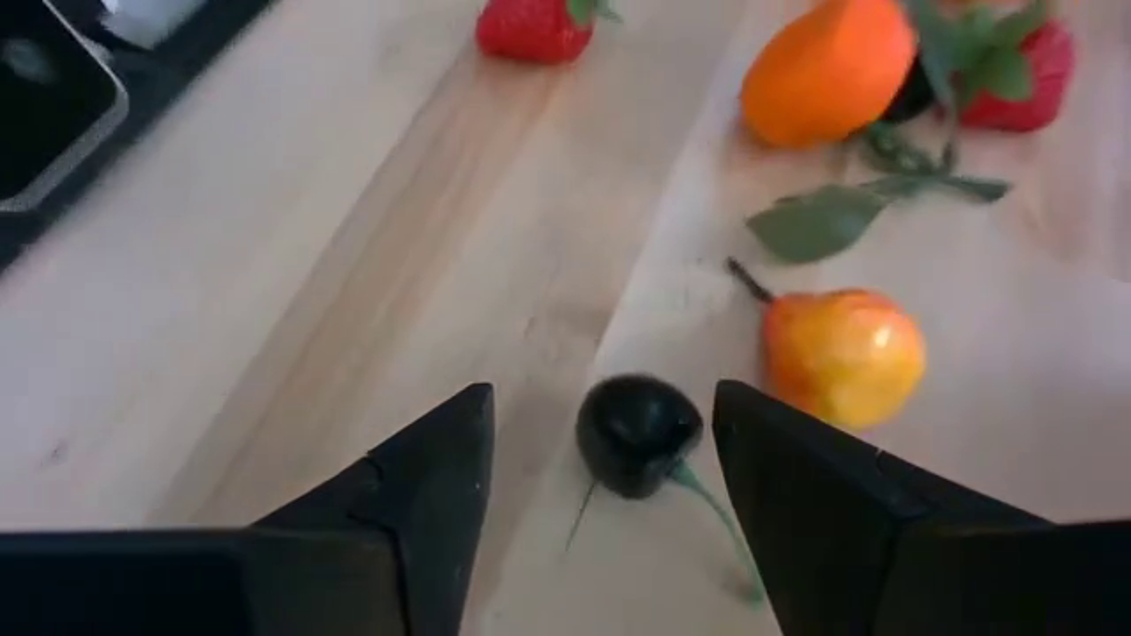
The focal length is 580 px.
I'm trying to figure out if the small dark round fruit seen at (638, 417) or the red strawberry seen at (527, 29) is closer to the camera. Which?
small dark round fruit
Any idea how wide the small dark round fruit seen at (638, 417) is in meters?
0.023
